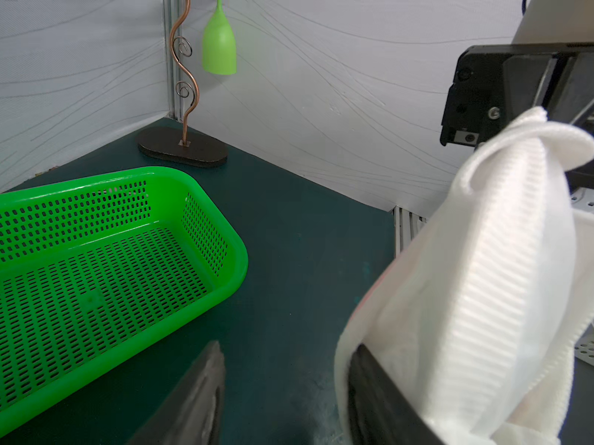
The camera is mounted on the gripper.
Question: remaining end effector advance to the basket at (78, 267)?
Answer: 23.4 cm.

Question: How far left/right must the TCP travel to sit in line with the basket at (78, 267)?
Answer: 30.6 cm to the left.

